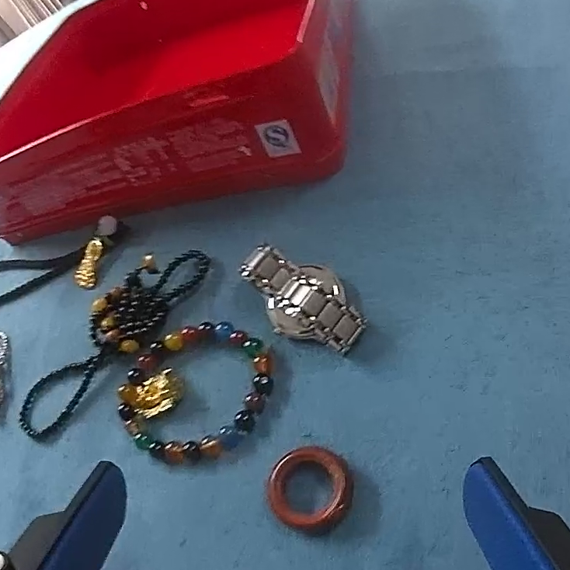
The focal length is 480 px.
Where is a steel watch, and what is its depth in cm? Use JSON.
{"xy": [307, 301], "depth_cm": 17.0}
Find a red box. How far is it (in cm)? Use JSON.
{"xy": [170, 168], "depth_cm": 21.8}
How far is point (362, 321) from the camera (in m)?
0.174
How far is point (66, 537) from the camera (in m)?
0.080
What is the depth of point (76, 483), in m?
0.191
